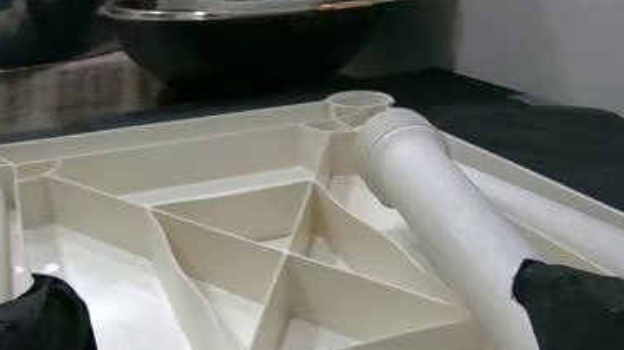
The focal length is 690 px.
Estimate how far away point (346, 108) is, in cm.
48.8
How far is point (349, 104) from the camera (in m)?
0.513
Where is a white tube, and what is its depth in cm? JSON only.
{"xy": [410, 171], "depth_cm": 30.7}
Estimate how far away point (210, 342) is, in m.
0.258
